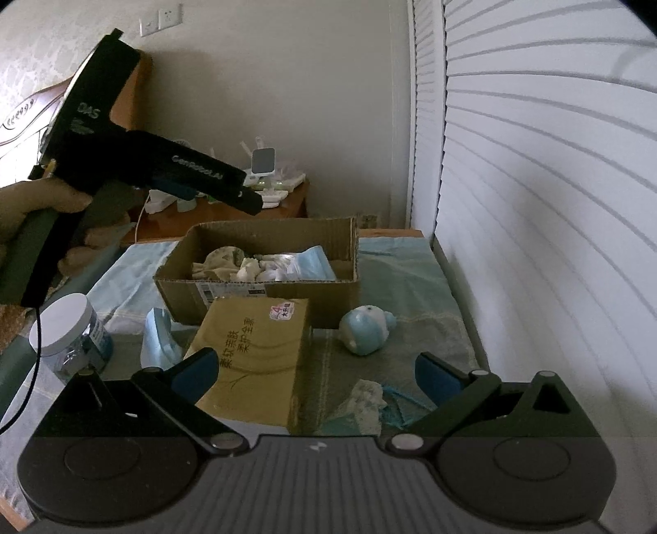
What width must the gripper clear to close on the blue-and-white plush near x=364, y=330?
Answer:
approx. 4.5cm
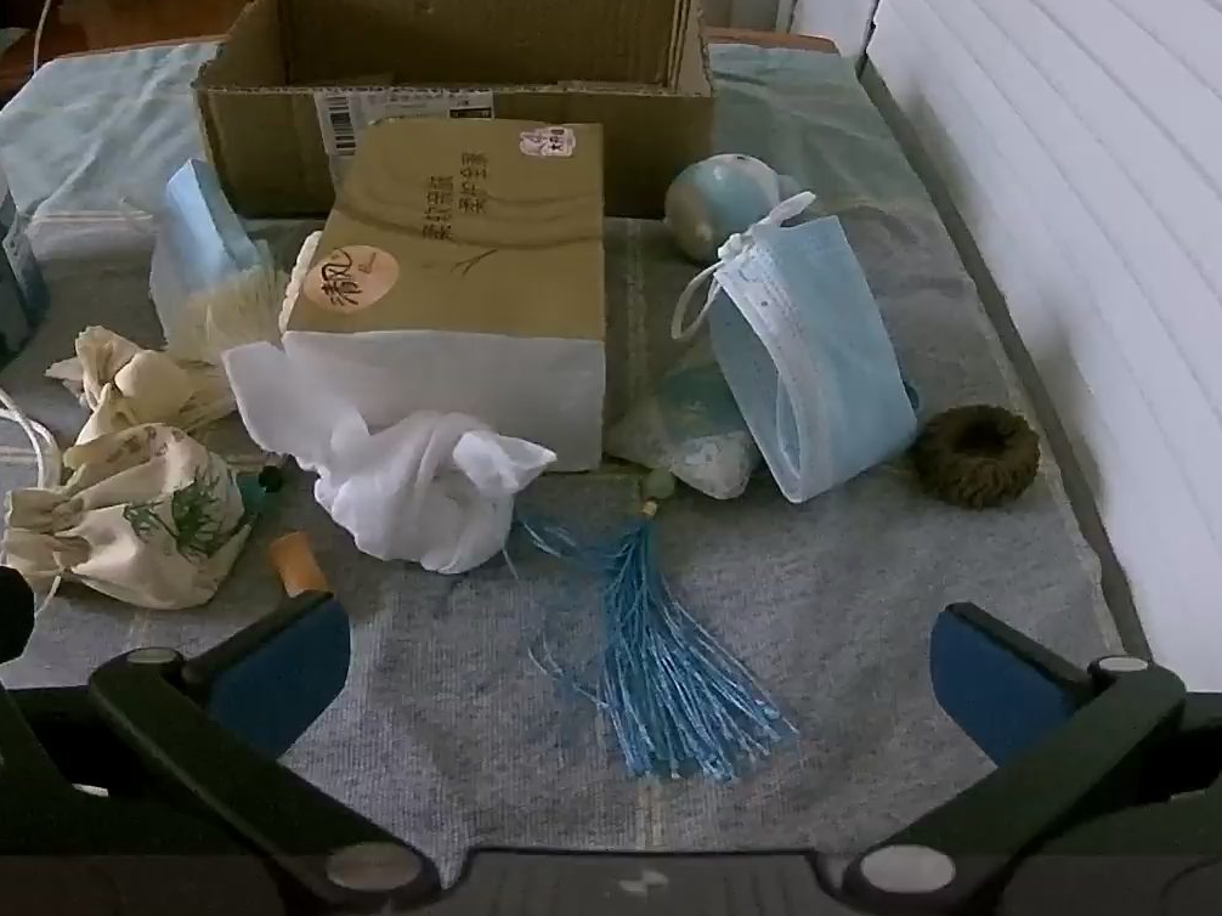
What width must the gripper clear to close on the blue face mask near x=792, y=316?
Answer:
approx. 5.5cm
